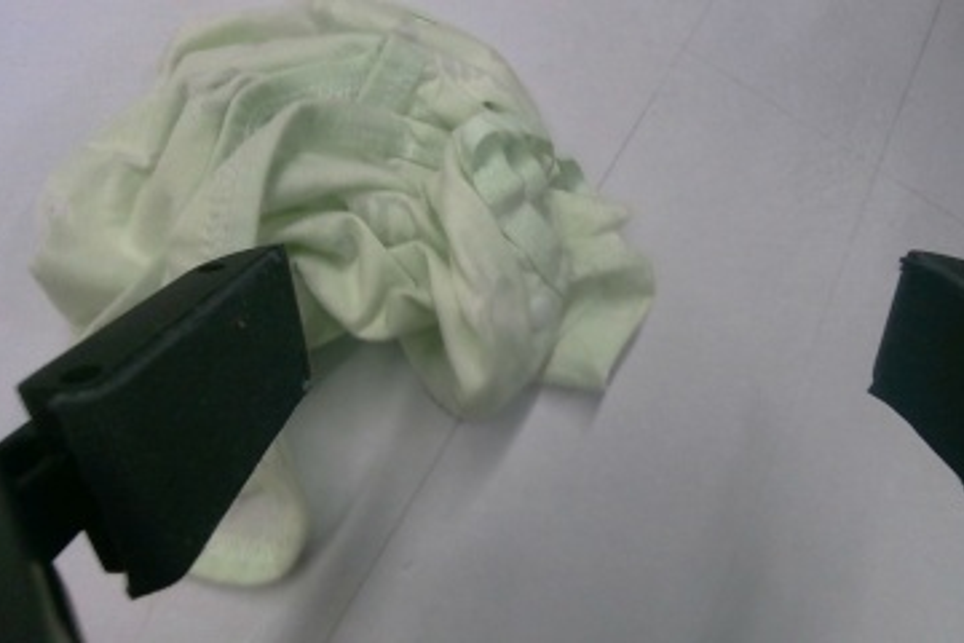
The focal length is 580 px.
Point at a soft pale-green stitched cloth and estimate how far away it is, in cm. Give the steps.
Pixel: (333, 135)
Edge pixels: (94, 139), (642, 256)
Span in the image = sqrt((642 - 94)**2 + (256 - 139)**2) = 560 px
True span ~ 14.9 cm
Distance from the camera = focal length * true span / span in the image = 580 * 14.9 / 560 = 15.4 cm
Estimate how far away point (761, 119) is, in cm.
22.3
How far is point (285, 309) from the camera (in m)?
0.08
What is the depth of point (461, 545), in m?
0.15
